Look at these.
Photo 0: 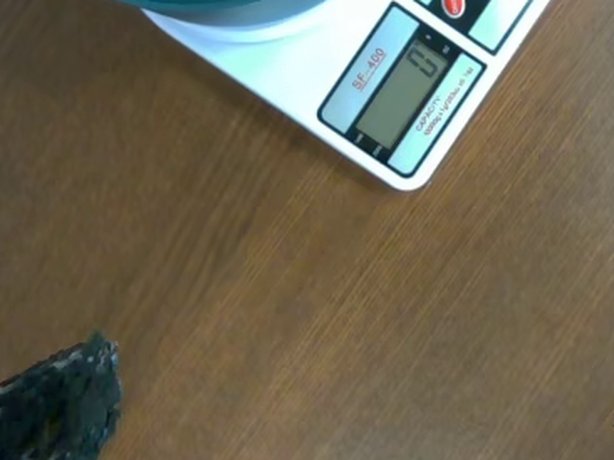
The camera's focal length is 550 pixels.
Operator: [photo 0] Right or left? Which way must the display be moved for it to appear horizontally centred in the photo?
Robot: left
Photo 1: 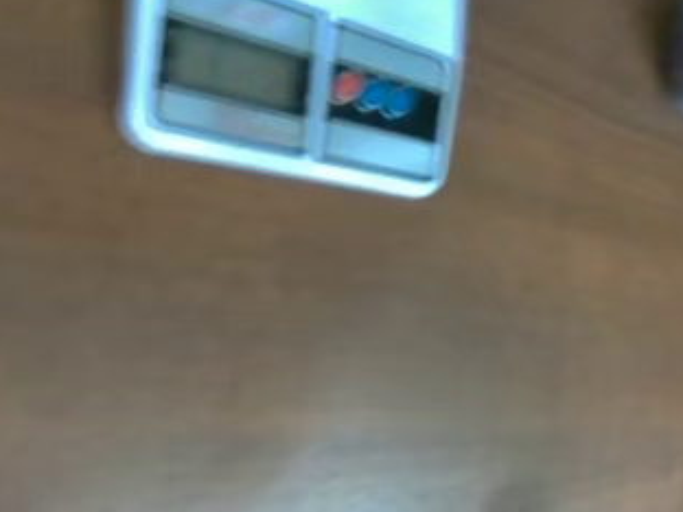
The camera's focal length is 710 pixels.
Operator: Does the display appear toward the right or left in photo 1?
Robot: left
